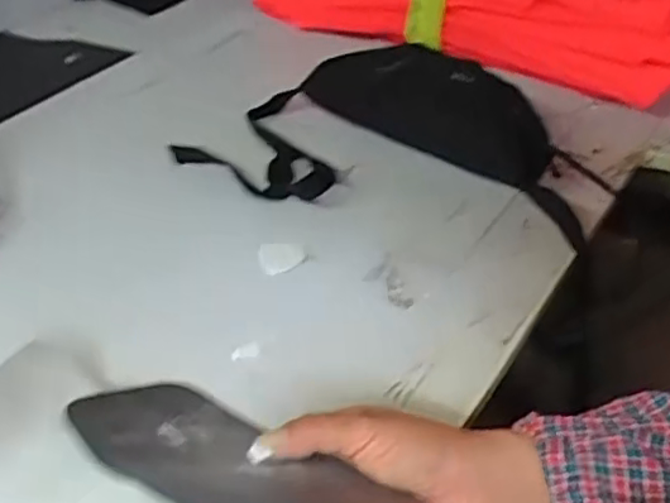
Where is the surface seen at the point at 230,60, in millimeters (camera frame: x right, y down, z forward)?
(-148, -272, 997)

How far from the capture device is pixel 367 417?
0.380 m

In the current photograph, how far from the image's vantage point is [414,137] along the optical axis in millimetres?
710

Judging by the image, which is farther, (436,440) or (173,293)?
(173,293)

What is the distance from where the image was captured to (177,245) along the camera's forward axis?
71.7 cm

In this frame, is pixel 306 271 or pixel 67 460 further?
pixel 306 271

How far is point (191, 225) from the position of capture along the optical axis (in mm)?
708

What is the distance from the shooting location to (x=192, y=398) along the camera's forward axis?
1.635 feet

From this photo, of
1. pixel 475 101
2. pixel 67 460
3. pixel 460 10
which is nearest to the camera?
pixel 67 460

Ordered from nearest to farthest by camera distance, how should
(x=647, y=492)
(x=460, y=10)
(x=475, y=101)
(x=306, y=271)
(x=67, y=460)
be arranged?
1. (x=647, y=492)
2. (x=67, y=460)
3. (x=306, y=271)
4. (x=475, y=101)
5. (x=460, y=10)

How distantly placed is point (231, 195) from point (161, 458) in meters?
0.346

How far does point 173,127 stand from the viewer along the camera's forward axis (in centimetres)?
70.7

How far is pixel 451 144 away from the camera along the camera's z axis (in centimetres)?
71.0

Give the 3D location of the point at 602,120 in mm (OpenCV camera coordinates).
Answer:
(275, -135, 723)

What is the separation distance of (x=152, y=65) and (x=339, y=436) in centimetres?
79.2

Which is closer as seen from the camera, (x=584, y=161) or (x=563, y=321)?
(x=563, y=321)

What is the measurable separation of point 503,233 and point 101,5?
825 mm

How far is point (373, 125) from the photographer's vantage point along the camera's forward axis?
2.392 ft

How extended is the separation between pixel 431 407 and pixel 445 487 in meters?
0.128

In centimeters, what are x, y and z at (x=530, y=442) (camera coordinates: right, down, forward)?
(10.6, 10.4, 38.2)

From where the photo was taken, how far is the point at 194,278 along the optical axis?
723 mm

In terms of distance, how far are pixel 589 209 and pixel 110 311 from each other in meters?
0.477

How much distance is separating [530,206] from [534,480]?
309 millimetres
